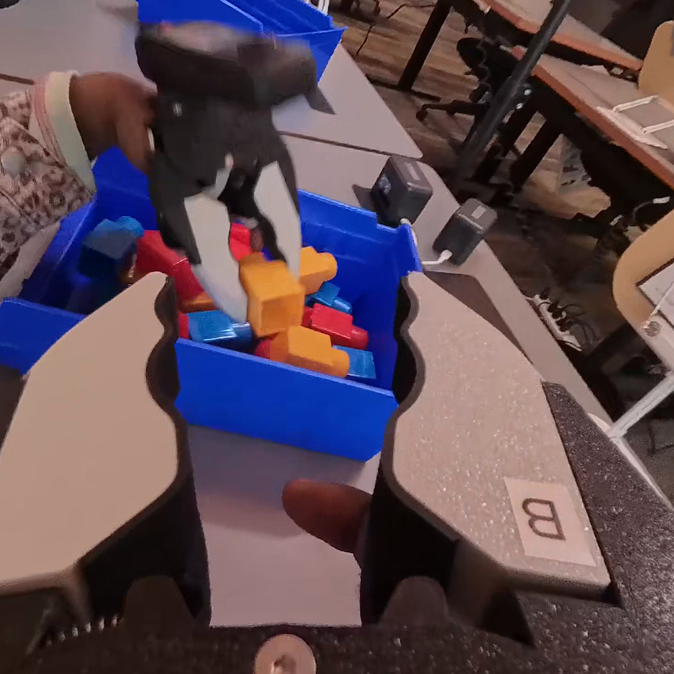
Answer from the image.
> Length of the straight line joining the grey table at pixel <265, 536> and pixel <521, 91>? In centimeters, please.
About 71.6 cm, straight-line.
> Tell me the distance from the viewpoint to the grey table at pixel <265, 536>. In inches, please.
It's about 13.9 in away.
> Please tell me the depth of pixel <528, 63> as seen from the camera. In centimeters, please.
Looks like 73.9 cm.
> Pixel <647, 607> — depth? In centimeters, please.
Approximately 6.5 cm.
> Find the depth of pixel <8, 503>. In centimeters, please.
6.7 cm.
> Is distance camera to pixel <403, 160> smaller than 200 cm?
Yes
